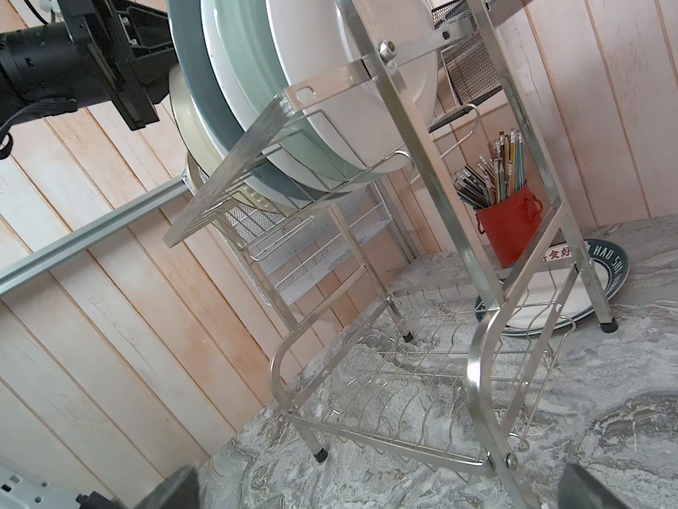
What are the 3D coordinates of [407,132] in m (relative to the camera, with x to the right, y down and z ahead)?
(0.043, -0.070, 0.228)

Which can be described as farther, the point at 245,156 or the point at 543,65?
the point at 543,65

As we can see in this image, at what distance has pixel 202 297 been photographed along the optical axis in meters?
0.79

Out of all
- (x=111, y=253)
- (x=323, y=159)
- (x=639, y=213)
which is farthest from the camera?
(x=111, y=253)

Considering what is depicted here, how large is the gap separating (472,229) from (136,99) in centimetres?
30.4

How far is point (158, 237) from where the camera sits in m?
0.77

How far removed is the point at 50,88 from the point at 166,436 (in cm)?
62.6

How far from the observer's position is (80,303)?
706mm

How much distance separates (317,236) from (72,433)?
544 millimetres

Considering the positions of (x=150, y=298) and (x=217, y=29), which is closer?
(x=217, y=29)

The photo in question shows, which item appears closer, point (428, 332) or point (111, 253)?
point (428, 332)

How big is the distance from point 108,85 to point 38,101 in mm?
52

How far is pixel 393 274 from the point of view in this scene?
0.95m

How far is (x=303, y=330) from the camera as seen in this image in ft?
1.66

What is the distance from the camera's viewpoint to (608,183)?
54.3 cm

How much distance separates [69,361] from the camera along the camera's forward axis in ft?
2.26

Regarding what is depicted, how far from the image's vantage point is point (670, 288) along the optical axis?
367mm

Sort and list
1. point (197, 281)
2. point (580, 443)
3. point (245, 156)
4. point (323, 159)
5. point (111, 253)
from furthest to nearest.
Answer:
point (197, 281)
point (111, 253)
point (580, 443)
point (323, 159)
point (245, 156)

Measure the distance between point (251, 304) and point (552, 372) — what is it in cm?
62.4

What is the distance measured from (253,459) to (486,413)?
486mm

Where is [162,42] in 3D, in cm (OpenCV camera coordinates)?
(-15.4, -17.5, 35.6)

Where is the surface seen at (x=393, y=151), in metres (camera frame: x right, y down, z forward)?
(0.040, -0.068, 0.264)

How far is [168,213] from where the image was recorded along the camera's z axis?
2.553 ft
